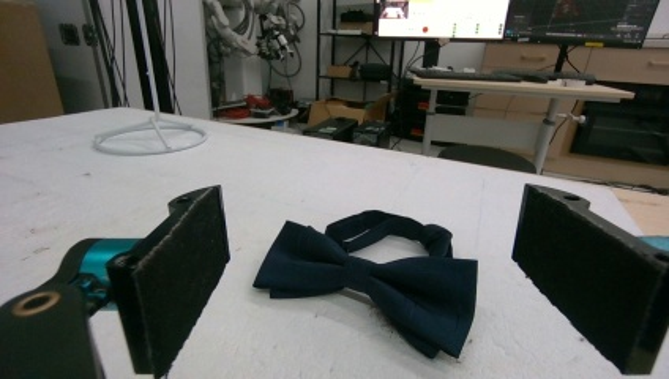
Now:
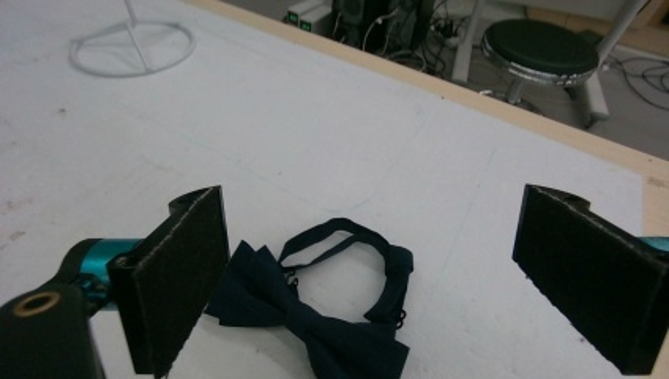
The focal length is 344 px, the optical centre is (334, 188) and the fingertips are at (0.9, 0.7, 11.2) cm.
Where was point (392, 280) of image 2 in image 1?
[434, 248]
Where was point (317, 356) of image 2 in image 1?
[384, 294]
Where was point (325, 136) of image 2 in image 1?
[337, 178]
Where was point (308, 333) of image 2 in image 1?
[371, 277]
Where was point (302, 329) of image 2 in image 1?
[365, 273]
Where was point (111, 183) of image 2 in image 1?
[139, 213]
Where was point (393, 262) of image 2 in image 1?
[432, 232]
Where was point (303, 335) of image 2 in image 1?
[367, 280]
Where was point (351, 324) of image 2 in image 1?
[413, 257]
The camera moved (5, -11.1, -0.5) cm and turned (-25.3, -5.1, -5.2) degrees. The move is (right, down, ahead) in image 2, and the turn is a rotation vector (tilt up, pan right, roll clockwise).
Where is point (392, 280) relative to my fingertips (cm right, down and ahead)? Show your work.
Same point in image 1: (434, 248)
Lens distortion: small
With the camera's turn undone = (434, 248) rotated by (25.3, 5.1, 5.2) degrees = (471, 104)
Shift in y = 104 - 280 = -176 px
Pixels from centre = 104 - 188 = -84 px
Depth = (focal length * move down - pixels from centre * move ahead) / shift = (344 * (-11.1) - (-84) * (-0.5)) / (-176) = (-3818.4 - 42) / (-176) = -3860.4 / (-176) = 21.9 cm
Right of the camera = (x - centre x) * depth / focal length = (392 - 334) * 21.9 / 344 = 3.7 cm
Down from the camera = (y - centre y) * depth / focal length = (280 - 188) * 21.9 / 344 = 5.9 cm
Offset = (right, down, depth) - fingertips = (3.7, 5.9, 21.9) - (0.9, 0.7, 11.2) = (2.8, 5.2, 10.7) cm
Is that point where the fingertips would close? no
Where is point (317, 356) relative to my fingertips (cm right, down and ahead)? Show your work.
Same point in image 1: (384, 294)
Lens distortion: small
With the camera's turn undone = (384, 294) rotated by (25.3, 5.1, 5.2) degrees = (411, 145)
Shift in y = 145 - 356 = -211 px
Pixels from centre = 145 - 188 = -43 px
Depth = (focal length * move down - pixels from centre * move ahead) / shift = (344 * (-11.1) - (-43) * (-0.5)) / (-211) = (-3818.4 - 21.5) / (-211) = -3839.9 / (-211) = 18.2 cm
Right of the camera = (x - centre x) * depth / focal length = (317 - 334) * 18.2 / 344 = -0.9 cm
Down from the camera = (y - centre y) * depth / focal length = (356 - 188) * 18.2 / 344 = 8.9 cm
Offset = (right, down, depth) - fingertips = (-0.9, 8.9, 18.2) - (0.9, 0.7, 11.2) = (-1.8, 8.2, 7.0) cm
Is that point where the fingertips would close? no
